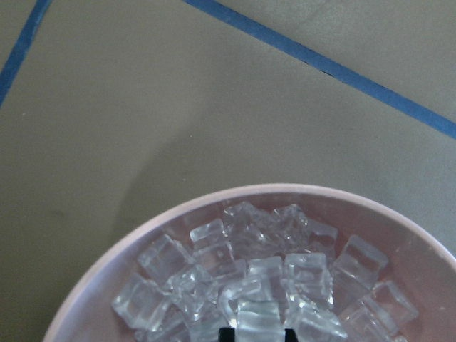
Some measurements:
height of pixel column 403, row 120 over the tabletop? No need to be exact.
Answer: 0 centimetres
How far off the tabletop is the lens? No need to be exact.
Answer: 23 centimetres
